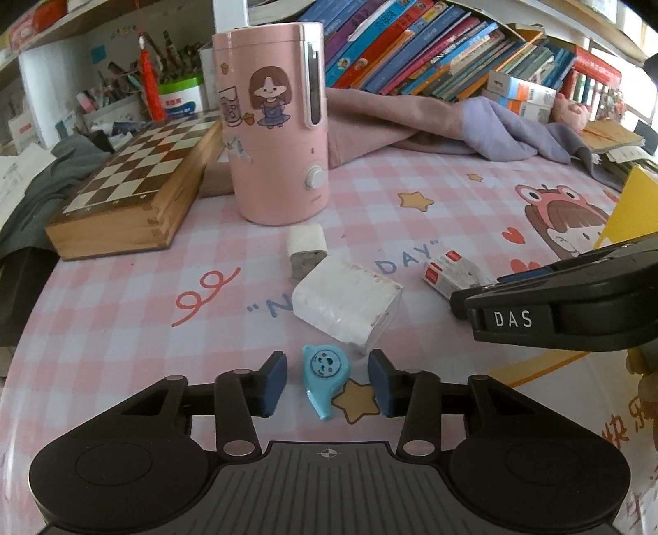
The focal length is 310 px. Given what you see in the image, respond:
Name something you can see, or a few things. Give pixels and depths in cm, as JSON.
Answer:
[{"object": "wooden chess box", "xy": [136, 176], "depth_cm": 24.1}, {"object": "large white charger", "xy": [350, 304], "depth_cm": 16.9}, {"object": "small white plug", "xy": [306, 246], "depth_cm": 19.8}, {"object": "light blue whistle-shaped toy", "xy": [324, 372], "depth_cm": 15.4}]

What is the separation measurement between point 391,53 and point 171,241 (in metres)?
0.43

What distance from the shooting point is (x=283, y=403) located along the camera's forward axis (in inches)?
6.09

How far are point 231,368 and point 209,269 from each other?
88mm

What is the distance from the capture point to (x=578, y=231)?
26.3 centimetres

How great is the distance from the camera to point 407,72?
41.2 centimetres

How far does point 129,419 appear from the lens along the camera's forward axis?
6.2cm

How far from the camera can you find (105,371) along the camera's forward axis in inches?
6.33

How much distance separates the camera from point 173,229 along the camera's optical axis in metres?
0.25

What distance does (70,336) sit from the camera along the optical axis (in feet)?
0.58

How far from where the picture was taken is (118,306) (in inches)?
7.79

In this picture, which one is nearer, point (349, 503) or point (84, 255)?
point (349, 503)

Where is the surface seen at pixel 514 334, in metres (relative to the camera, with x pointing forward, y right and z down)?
(0.090, 0.062, 0.017)

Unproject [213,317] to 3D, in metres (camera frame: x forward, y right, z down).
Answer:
(0.193, -0.078, 0.022)

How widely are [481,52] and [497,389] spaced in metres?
0.57

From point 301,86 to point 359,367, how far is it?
184 mm

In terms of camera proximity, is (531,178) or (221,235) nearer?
(221,235)
